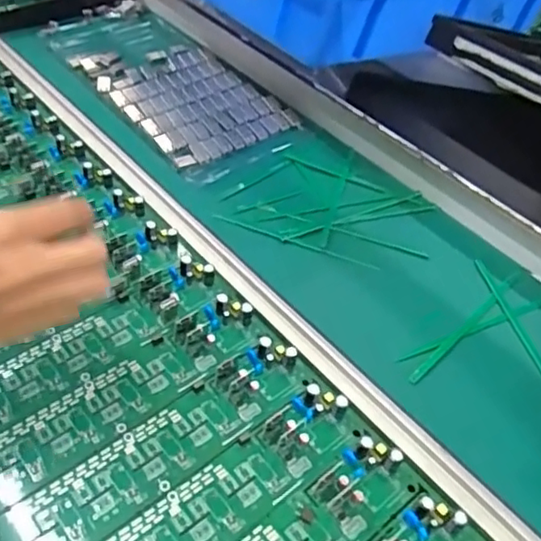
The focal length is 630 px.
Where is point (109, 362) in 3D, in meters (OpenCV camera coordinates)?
(-0.115, 0.066, 0.439)

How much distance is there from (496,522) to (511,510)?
14 millimetres

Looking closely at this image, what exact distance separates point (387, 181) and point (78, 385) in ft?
1.114

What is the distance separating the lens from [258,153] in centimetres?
60.0

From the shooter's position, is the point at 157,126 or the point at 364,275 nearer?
the point at 364,275

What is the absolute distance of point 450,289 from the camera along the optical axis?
517mm

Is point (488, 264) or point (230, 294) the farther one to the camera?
point (488, 264)

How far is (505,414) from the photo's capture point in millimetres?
449

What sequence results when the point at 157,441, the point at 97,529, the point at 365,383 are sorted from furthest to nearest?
1. the point at 365,383
2. the point at 157,441
3. the point at 97,529

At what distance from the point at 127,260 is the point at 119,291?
0.027 meters

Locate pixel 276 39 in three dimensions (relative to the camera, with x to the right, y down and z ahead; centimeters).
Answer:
(0.5, -21.2, 57.1)

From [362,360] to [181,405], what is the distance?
5.31 inches

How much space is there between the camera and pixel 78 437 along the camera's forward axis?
397 mm

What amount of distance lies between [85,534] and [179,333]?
14.9cm

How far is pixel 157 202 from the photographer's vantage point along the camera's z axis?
54.2 centimetres

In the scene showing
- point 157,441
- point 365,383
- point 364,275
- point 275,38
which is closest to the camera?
point 157,441

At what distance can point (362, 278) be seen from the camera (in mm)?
514

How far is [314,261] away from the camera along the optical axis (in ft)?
1.703

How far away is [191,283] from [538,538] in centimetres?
28.5

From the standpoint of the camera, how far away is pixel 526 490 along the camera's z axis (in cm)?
42.0

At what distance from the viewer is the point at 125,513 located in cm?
37.1

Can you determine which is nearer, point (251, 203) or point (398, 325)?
point (398, 325)

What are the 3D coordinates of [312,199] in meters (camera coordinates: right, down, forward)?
(0.037, -0.064, 0.570)
